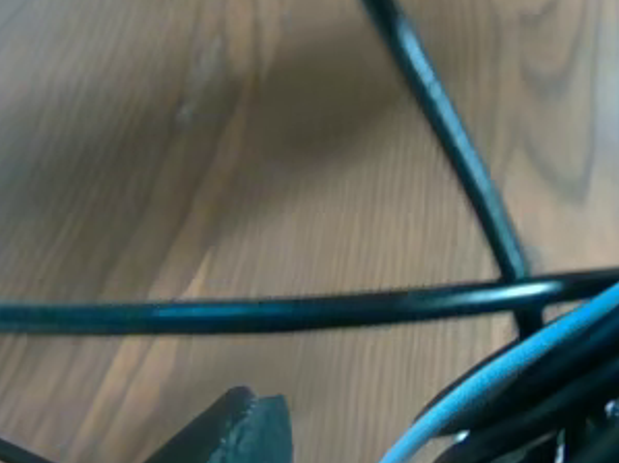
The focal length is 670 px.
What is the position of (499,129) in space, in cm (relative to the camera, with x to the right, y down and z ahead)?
(13.0, -7.0, 44.3)

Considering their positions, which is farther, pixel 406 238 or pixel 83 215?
pixel 83 215

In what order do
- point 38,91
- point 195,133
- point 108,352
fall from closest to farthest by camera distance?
1. point 108,352
2. point 195,133
3. point 38,91

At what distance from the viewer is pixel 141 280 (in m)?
0.395

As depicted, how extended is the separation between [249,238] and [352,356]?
3.80 inches

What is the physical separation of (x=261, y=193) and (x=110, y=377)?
0.134m

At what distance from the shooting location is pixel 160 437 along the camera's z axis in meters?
0.343

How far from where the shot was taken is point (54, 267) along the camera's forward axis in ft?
1.325

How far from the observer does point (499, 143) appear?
43.5cm

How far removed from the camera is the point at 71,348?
14.77 inches

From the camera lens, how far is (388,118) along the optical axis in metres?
0.455

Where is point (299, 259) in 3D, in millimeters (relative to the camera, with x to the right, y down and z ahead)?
(-4, 16, 395)

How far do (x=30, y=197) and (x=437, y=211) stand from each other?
0.802 feet

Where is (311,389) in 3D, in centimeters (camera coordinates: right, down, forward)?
(0.3, 8.0, 35.0)

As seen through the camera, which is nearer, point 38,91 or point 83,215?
point 83,215

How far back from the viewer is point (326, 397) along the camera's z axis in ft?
1.137

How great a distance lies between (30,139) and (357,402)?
27.4 cm

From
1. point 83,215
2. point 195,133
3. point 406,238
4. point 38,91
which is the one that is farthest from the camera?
point 38,91

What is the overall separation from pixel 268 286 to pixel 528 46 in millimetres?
277

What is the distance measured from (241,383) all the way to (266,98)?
0.205 metres

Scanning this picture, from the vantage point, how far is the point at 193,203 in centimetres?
42.3

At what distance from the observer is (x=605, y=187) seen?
409 millimetres

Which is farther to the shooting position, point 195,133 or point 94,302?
point 195,133
